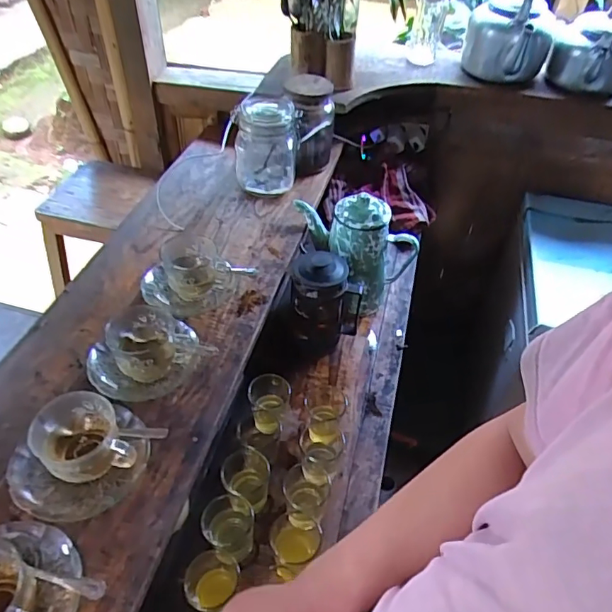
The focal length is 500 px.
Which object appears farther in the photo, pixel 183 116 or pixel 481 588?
pixel 183 116

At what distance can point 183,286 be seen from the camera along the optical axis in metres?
0.694

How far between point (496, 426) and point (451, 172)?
0.888m

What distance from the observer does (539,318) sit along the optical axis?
1.055 m

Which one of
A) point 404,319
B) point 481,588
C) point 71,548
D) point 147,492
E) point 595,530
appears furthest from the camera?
point 404,319

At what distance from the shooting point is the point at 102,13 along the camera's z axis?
1206 mm

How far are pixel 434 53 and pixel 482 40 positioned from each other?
13.3 centimetres

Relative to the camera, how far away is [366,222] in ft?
2.657

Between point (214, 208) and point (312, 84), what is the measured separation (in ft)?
0.929

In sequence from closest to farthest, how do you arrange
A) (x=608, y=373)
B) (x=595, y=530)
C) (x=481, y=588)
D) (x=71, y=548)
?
1. (x=595, y=530)
2. (x=481, y=588)
3. (x=608, y=373)
4. (x=71, y=548)

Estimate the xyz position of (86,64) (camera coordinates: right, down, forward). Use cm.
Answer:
(-56.2, -61.7, 128.7)

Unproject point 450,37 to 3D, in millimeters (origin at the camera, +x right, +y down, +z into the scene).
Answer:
(643, -1192, 2233)

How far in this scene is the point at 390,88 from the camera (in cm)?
107.4

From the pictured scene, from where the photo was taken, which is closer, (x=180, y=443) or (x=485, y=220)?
(x=180, y=443)

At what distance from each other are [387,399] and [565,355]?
42.4 cm

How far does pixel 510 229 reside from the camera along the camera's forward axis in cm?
139.0

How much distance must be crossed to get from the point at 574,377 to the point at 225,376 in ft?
1.346

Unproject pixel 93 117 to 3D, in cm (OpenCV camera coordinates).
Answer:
(-60.7, -54.0, 144.1)

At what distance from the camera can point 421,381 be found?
1567mm

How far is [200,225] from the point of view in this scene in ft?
2.766

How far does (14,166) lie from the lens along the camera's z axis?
2474 mm

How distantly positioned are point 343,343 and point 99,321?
0.433m

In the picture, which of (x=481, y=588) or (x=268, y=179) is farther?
(x=268, y=179)
